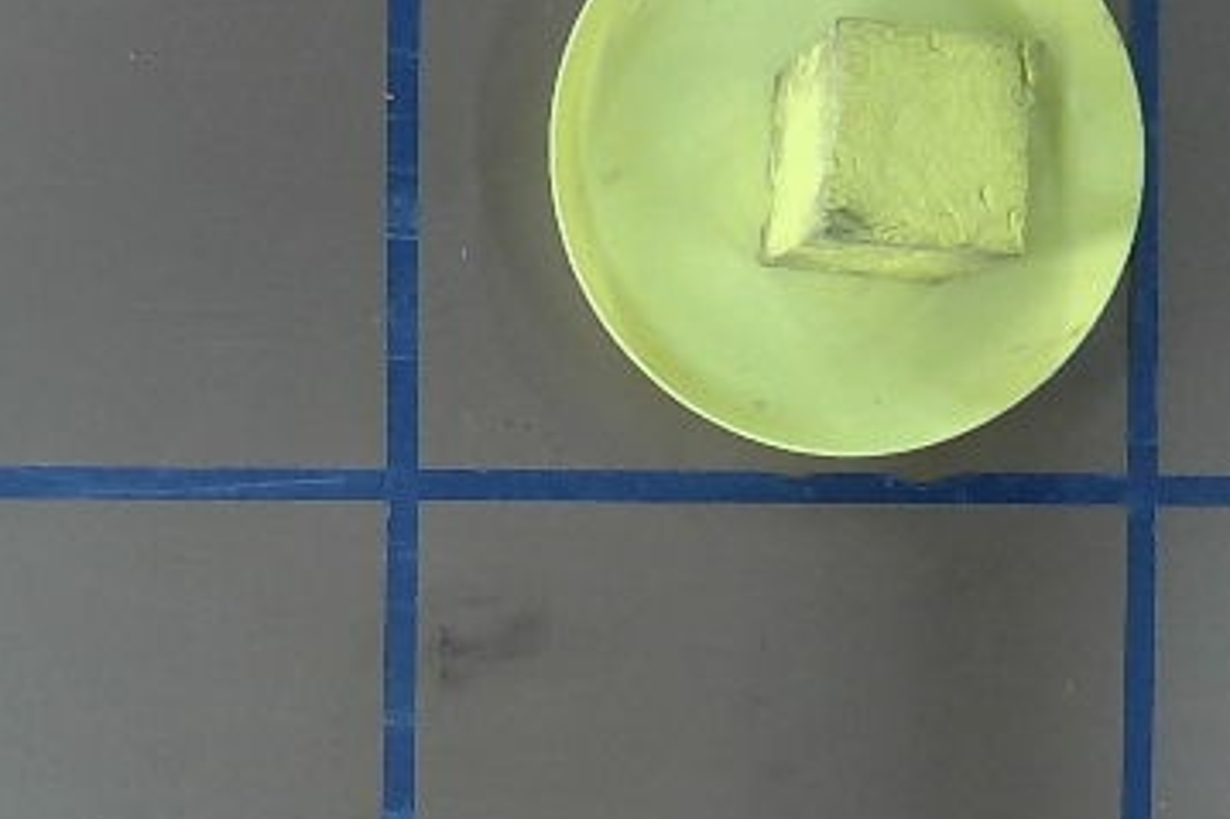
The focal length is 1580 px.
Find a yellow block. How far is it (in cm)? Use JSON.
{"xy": [906, 152], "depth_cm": 43.4}
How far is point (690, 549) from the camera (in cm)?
49.7
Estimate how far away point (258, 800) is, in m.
0.490
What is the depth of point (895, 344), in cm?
49.7
